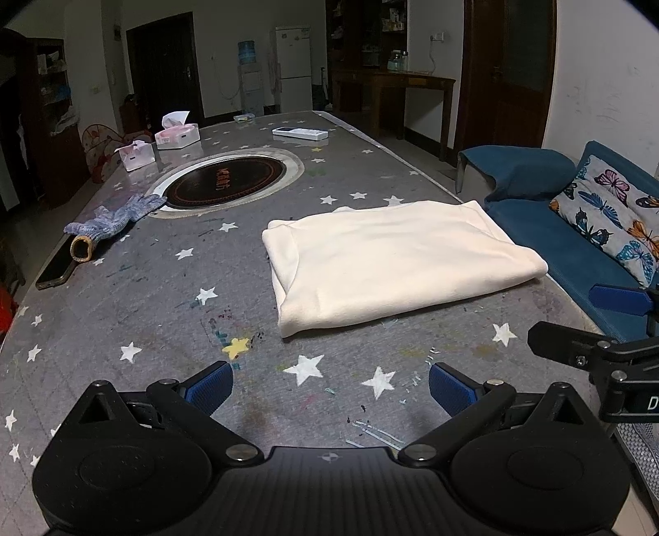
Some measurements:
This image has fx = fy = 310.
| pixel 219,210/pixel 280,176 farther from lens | pixel 280,176 |
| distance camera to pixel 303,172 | 510 mm |
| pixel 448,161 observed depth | 2391 mm |
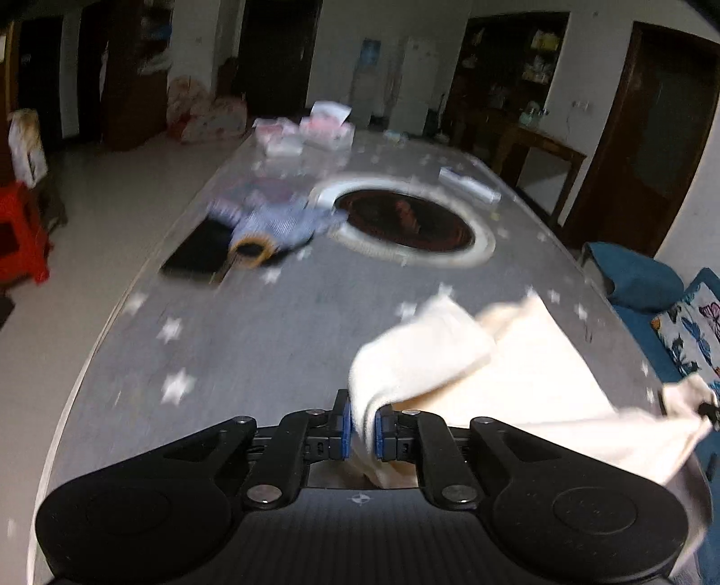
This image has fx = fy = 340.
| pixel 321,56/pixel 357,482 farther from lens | pixel 321,56 |
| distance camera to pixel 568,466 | 61 mm |
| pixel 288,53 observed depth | 3431 mm |
